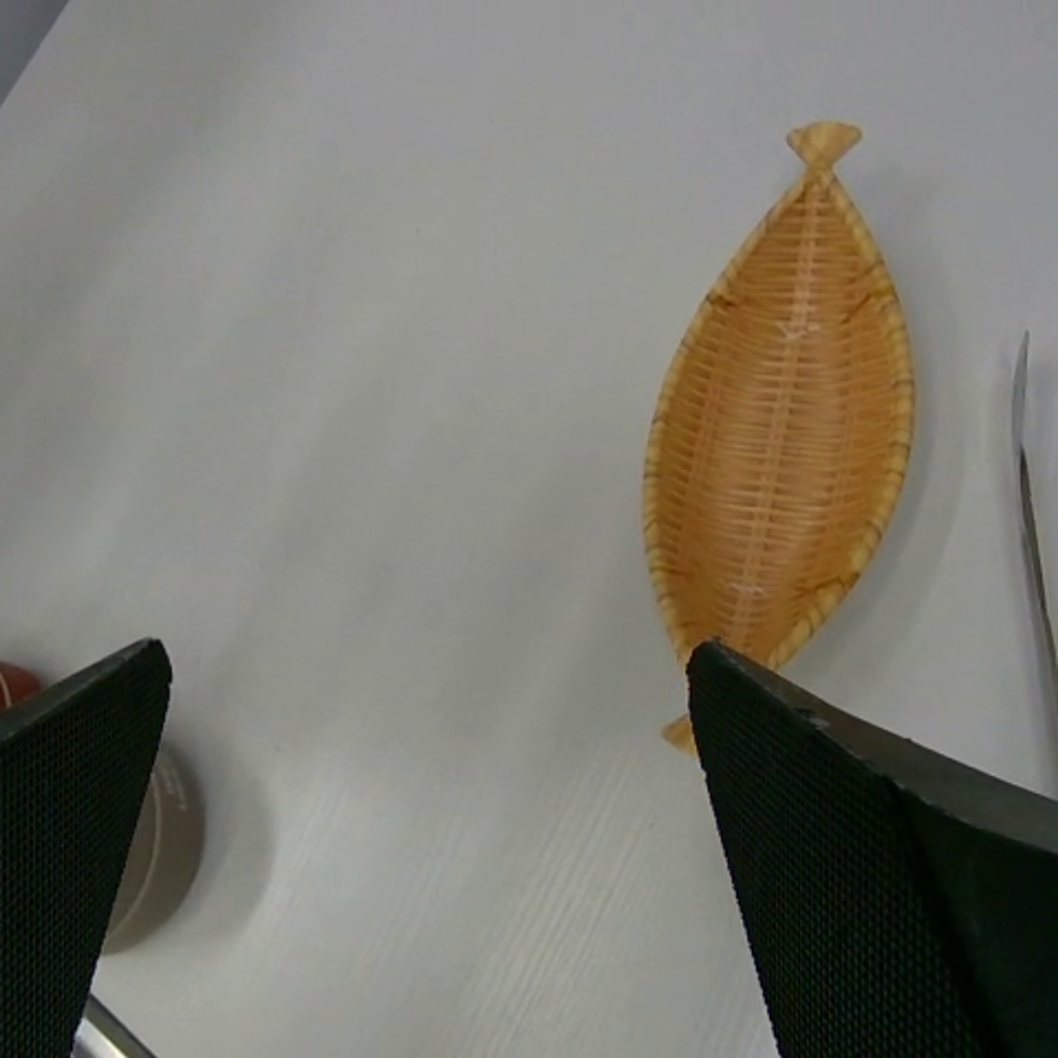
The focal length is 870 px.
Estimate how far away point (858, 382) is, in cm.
38.3
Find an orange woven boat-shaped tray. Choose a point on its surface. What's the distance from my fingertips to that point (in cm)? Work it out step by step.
Where the fingertips would meet: at (423, 653), depth ≈ 14.9 cm
Orange woven boat-shaped tray: at (787, 422), depth ≈ 39.9 cm
Forward = object depth - fingertip depth = 39.9 - 14.9 = 25.0 cm
Right of the fingertips ≈ 16.3 cm
Down from the fingertips ≈ -7.3 cm
Distance = sqrt(forward^2 + right^2 + down^2) = sqrt(25.0^2 + 16.3^2 + (-7.3)^2) = 30.7 cm
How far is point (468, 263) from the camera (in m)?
0.513
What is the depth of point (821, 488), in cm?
38.2
